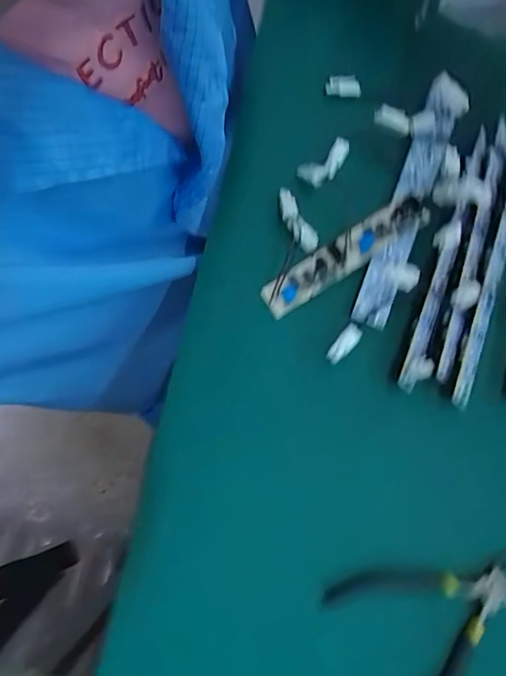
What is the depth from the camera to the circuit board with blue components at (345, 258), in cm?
33.5
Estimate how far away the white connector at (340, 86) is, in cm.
36.2
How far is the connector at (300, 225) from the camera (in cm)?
34.1
